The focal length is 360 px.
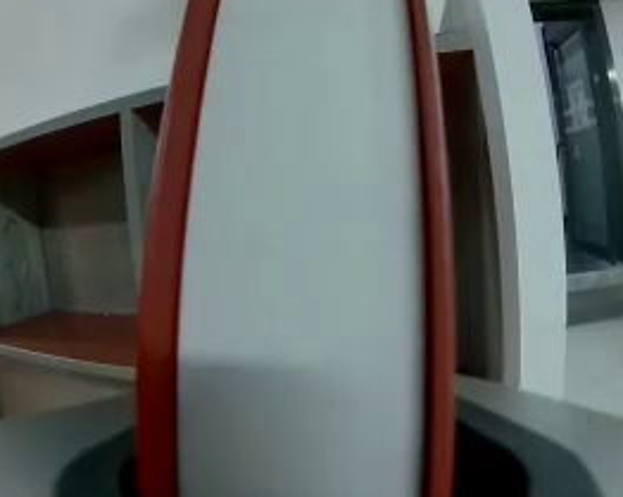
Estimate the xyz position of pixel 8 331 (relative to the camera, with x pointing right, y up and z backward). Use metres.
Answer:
(-0.370, -0.115, -0.373)

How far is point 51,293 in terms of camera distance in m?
0.469

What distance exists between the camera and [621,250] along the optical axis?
2408 mm

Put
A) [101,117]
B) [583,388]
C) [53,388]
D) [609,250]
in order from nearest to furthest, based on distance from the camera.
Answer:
[101,117]
[53,388]
[583,388]
[609,250]

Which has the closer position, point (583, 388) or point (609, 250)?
point (583, 388)

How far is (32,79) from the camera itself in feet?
1.392

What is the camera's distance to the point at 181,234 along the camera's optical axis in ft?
0.210

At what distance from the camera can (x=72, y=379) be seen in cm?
46.2

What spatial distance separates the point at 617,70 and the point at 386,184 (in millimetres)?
3464

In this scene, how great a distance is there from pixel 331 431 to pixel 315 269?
31mm

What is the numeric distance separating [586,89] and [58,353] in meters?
3.653

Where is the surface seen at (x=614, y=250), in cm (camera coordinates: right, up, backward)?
(249.9, -11.1, -245.8)

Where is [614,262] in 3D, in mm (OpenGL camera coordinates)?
(2499, -210, -2465)

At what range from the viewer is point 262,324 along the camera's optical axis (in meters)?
0.065

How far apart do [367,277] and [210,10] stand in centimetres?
6.5

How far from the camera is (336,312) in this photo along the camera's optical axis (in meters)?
0.066

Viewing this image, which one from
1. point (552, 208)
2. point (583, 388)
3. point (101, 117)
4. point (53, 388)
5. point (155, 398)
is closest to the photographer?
point (155, 398)

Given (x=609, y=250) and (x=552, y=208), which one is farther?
(x=609, y=250)

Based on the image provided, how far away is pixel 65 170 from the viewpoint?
16.75 inches

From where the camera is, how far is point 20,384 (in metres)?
0.479

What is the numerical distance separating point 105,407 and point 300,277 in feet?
0.209

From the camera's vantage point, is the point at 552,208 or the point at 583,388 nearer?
the point at 552,208
